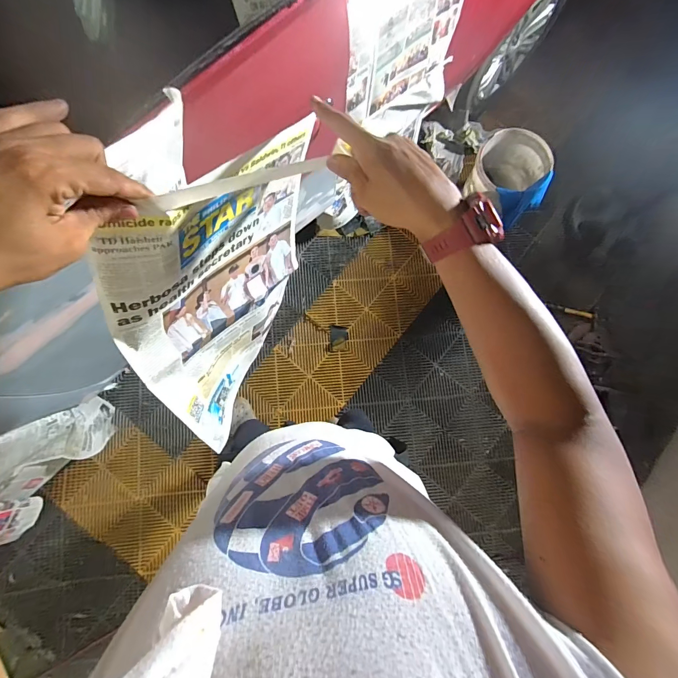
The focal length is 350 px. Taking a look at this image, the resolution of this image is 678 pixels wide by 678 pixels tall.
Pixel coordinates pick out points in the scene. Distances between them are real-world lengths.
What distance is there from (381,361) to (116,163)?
1318mm

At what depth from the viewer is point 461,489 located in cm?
145.4

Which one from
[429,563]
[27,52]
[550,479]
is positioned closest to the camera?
[429,563]

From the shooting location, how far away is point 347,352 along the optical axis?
1.572 metres

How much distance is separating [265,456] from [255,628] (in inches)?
8.69

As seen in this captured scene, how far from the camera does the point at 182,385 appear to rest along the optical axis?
560 millimetres

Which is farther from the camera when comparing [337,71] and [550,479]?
[337,71]

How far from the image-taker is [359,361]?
62.03 inches

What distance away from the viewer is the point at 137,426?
145.8cm

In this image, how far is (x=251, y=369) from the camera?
1.545 meters

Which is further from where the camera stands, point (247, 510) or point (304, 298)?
point (304, 298)

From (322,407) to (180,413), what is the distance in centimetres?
99.5

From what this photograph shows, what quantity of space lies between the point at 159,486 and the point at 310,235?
1.262m

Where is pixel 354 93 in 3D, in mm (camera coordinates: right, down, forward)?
(39, -634, 912)

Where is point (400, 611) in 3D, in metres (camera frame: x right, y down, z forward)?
(0.038, 0.170, 0.220)

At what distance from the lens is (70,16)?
3.460 ft

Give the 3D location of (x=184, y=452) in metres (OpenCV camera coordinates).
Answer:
(-0.641, 0.470, 1.466)

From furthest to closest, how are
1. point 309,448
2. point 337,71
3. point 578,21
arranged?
1. point 578,21
2. point 337,71
3. point 309,448

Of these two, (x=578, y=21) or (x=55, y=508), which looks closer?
(x=55, y=508)

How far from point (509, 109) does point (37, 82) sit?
80.75 inches

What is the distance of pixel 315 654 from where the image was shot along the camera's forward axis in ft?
0.652

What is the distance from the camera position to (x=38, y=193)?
0.744 ft

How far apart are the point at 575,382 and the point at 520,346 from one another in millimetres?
53
